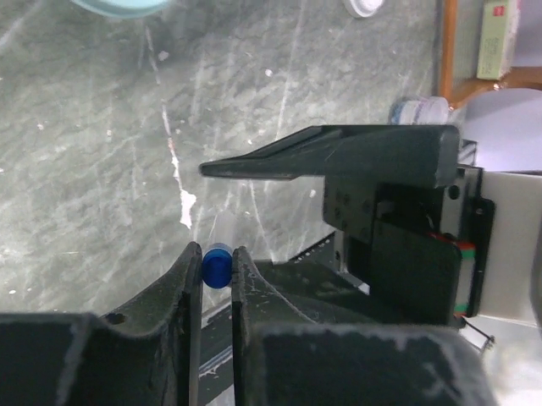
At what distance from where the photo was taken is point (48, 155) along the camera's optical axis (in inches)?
9.37

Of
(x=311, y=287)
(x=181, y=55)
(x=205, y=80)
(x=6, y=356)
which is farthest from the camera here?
(x=205, y=80)

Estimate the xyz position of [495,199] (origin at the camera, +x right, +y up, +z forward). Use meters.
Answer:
(0.086, 0.001, 0.148)

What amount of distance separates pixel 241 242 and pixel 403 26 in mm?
349

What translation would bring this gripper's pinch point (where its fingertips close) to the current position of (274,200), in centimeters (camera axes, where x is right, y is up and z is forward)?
(2.4, 2.1, 26.3)

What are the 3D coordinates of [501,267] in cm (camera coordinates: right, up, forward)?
(8.8, -2.5, 14.8)

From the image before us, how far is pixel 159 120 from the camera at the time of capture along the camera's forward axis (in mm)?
289

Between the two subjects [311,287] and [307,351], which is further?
[311,287]

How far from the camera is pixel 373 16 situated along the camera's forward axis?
43.9 centimetres

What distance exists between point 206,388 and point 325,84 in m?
0.368

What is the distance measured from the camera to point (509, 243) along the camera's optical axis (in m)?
0.146

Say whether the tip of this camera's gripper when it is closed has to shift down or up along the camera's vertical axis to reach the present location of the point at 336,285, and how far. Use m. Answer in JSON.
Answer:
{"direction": "down", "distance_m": 0.023}

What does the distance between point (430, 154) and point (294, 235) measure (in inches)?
12.70

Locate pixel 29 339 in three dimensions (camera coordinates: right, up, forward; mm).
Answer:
(-22, -12, 31)

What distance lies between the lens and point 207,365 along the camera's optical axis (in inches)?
4.52

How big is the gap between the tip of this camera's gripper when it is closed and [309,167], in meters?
0.055

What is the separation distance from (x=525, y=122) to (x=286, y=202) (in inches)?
21.14

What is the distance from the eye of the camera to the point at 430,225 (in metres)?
0.165

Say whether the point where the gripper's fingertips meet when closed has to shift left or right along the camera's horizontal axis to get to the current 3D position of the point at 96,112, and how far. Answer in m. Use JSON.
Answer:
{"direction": "left", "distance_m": 0.105}

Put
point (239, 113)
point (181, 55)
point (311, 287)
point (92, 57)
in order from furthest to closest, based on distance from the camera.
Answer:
point (239, 113), point (181, 55), point (92, 57), point (311, 287)

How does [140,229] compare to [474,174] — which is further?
[140,229]

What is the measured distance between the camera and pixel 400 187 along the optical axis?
0.594 ft

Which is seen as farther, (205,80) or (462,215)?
(205,80)

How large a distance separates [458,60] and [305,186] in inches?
13.84

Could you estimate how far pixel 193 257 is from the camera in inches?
4.69

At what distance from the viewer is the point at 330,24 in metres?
0.394

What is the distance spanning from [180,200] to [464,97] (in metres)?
0.494
